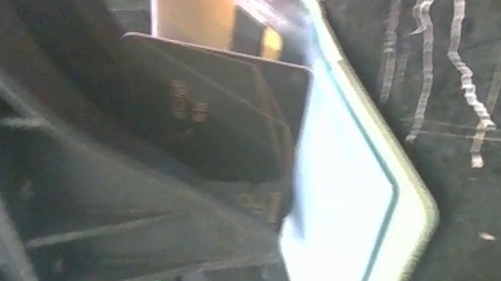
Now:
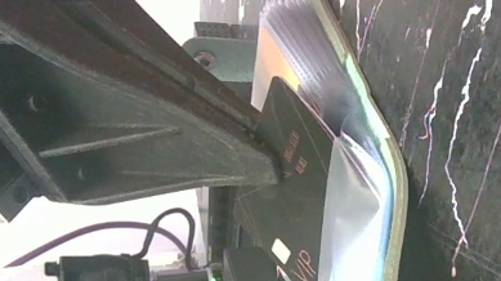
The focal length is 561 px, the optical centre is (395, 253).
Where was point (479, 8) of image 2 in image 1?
out of view
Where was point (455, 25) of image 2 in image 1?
out of view
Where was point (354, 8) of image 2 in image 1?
out of view
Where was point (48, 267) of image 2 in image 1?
out of view
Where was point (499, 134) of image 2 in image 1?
out of view
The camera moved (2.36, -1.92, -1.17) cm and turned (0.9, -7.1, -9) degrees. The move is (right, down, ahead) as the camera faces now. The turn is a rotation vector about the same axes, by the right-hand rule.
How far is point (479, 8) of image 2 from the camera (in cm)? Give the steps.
Same point in image 1: out of view, so can't triangulate
Depth by eye ≈ 11.9 cm
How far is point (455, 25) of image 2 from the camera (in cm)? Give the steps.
Same point in image 1: out of view, so can't triangulate
Depth by eye ≈ 12.9 cm
